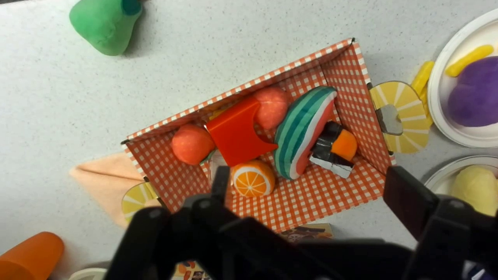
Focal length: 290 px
the red holder at pixel (x=239, y=133) / the orange-slice toy at pixel (x=254, y=180) distance: 7.3 centimetres
the watermelon plushie at pixel (x=301, y=132) physical width: 4.7 centimetres
sensor-to-red holder at pixel (x=239, y=133) distance: 34.9 centimetres
the watermelon plushie at pixel (x=301, y=132) major axis length: 12.7 centimetres
line length the watermelon plushie at pixel (x=301, y=132) to the box at pixel (x=360, y=105): 7.2 centimetres
